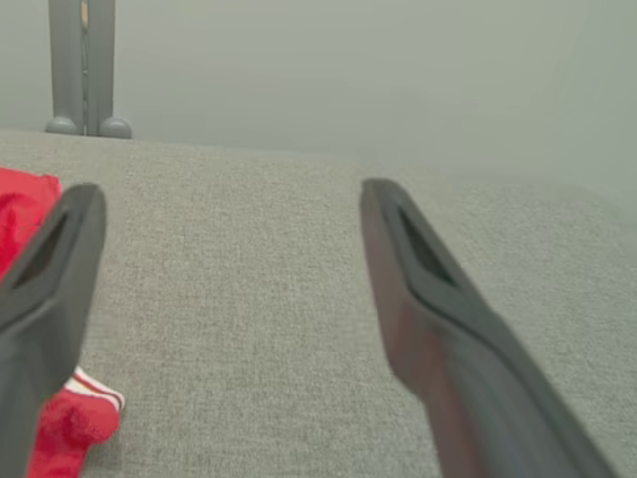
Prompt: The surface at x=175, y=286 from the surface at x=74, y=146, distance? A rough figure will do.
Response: 7 in.

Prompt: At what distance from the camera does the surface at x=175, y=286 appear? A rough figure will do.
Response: 13 in.

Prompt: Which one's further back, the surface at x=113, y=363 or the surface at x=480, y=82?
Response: The surface at x=480, y=82.

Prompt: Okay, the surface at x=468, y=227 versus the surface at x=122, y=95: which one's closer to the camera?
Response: The surface at x=468, y=227.

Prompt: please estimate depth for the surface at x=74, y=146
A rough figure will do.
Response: 18 in.

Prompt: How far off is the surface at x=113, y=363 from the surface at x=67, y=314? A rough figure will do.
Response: 8 in.

